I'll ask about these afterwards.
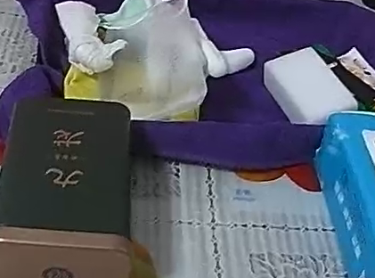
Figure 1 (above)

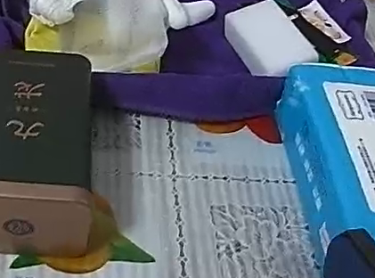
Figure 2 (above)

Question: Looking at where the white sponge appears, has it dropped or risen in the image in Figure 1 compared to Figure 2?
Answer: Dropped.

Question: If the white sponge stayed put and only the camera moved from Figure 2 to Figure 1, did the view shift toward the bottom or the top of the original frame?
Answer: The top.

